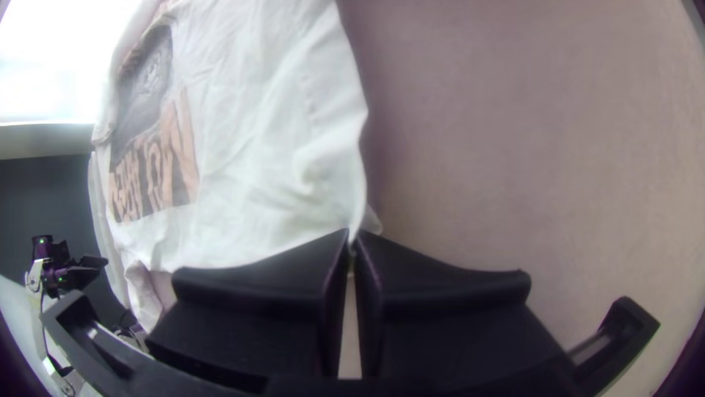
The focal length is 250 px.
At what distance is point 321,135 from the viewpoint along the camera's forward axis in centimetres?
12.5

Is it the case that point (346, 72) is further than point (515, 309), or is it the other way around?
point (346, 72)

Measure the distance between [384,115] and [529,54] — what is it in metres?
0.076

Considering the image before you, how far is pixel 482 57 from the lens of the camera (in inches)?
3.72

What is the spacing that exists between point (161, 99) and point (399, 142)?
0.841ft

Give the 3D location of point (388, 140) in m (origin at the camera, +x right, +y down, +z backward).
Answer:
(0.016, -0.013, -0.115)

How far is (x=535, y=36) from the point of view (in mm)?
82

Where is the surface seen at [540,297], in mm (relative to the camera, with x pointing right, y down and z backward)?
(93, 64, -87)

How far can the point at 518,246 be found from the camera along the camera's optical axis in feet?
0.305

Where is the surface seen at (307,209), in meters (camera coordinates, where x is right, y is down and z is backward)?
(-0.024, 0.021, -0.130)

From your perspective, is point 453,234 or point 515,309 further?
point 453,234

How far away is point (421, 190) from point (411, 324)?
76 millimetres

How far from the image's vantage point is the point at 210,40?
16.9 centimetres

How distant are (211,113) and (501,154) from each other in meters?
0.189

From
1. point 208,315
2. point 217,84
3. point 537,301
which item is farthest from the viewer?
point 217,84

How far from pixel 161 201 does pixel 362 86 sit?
24.7 cm

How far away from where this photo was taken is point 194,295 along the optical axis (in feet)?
0.127

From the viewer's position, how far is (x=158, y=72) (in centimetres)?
21.6

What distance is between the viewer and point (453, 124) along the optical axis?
10.3cm

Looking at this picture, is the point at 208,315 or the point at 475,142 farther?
the point at 475,142

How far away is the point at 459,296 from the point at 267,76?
0.464ft

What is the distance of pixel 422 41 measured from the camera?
105mm

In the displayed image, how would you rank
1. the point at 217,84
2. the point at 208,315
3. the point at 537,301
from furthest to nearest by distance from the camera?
the point at 217,84 > the point at 537,301 > the point at 208,315
